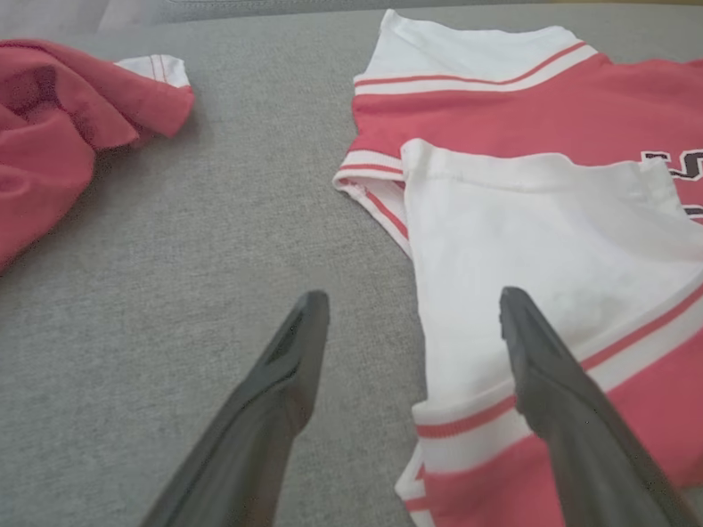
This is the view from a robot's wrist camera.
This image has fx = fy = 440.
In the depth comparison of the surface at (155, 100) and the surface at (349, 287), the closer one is the surface at (349, 287).
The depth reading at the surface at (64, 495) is 0.13 m.
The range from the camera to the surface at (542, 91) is 0.24 m.
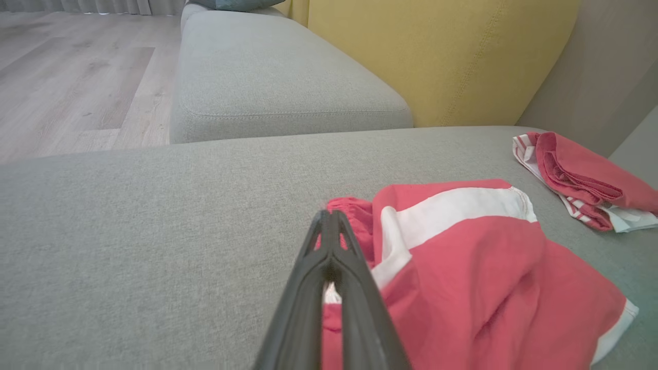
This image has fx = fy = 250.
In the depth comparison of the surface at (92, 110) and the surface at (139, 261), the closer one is the surface at (139, 261).
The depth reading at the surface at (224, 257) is 0.19 m.
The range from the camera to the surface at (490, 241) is 0.18 m.
